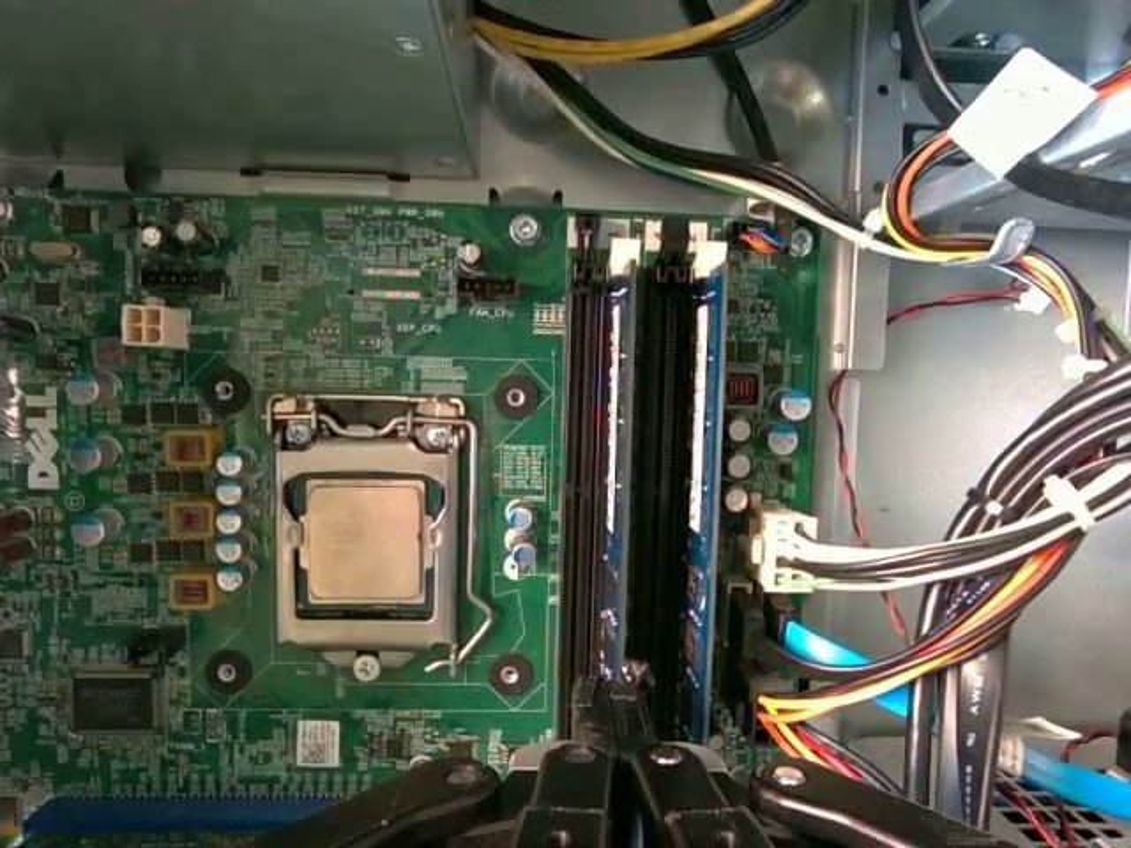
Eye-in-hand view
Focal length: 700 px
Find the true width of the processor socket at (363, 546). 3.0 cm
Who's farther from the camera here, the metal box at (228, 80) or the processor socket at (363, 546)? the processor socket
